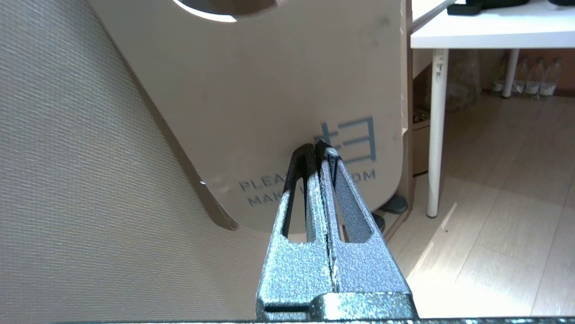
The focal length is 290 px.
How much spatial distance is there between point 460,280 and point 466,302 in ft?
0.24

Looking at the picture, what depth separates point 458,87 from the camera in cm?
165.8

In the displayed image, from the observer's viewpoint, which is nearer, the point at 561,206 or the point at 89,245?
the point at 89,245

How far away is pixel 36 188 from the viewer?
0.13 meters

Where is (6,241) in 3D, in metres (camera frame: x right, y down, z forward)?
(-0.125, 0.034, 0.128)

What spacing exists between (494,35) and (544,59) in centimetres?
137.1

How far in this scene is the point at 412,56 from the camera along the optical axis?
0.81 meters

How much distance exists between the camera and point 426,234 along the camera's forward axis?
44.32 inches

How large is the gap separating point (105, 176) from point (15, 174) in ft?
0.11

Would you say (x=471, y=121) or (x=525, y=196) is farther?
(x=471, y=121)

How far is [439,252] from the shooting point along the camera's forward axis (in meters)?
1.06

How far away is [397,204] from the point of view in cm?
114.8

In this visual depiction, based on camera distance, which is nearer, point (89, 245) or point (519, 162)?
point (89, 245)

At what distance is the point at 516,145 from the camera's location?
4.524 feet

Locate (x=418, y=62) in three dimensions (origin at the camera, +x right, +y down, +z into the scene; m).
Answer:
(0.398, -0.312, 0.899)

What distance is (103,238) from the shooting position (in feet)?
0.50

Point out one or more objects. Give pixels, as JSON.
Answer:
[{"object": "sign", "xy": [269, 90]}]

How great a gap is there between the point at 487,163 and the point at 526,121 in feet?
1.34
